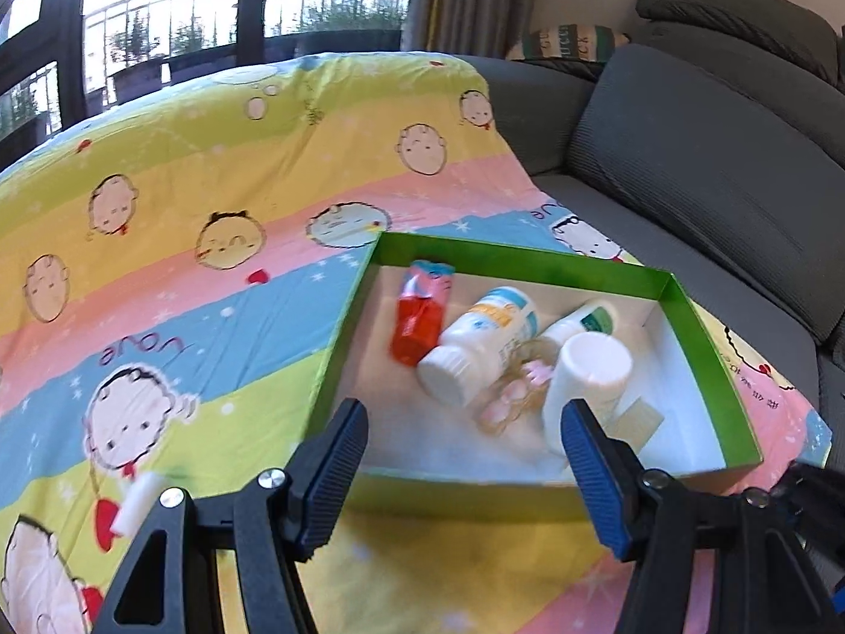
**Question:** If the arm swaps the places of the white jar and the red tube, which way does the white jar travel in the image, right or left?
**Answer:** left

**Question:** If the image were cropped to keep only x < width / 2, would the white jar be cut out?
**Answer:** yes

